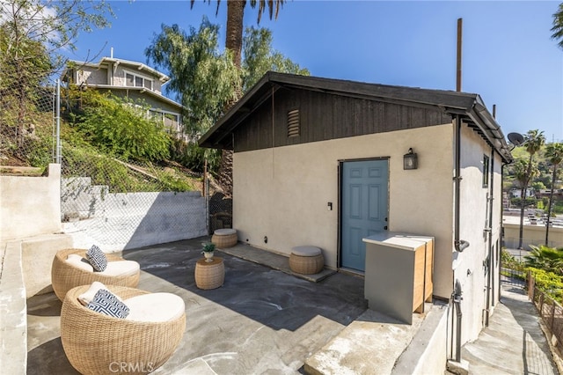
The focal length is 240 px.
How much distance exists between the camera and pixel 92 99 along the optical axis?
909 cm

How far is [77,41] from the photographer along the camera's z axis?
235 inches

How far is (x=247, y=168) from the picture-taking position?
7.25 m

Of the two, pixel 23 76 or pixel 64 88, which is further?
pixel 64 88

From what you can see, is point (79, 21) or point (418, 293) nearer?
point (418, 293)

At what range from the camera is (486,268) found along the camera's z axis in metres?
6.88

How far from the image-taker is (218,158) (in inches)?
454

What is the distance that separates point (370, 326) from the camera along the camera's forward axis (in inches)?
123

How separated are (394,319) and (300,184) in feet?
11.0

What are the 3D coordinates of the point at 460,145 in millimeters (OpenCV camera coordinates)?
(2859, -667, 3887)

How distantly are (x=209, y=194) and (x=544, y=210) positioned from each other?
175 feet

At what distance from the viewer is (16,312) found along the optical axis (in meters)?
1.99

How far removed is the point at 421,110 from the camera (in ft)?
13.1

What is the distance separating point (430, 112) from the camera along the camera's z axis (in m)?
3.90

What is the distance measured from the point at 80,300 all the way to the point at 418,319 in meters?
3.91

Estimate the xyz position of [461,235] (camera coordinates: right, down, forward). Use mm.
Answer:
(3032, 808, 4102)

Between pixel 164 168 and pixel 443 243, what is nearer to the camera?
pixel 443 243

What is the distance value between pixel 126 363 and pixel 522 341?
973 centimetres

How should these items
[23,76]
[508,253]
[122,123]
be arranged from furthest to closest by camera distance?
[508,253], [122,123], [23,76]

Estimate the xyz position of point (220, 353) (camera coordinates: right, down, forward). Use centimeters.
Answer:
(-67, 182, 267)

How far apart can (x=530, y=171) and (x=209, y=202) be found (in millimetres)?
30827

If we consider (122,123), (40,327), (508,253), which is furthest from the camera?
(508,253)

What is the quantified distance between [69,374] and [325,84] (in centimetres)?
521
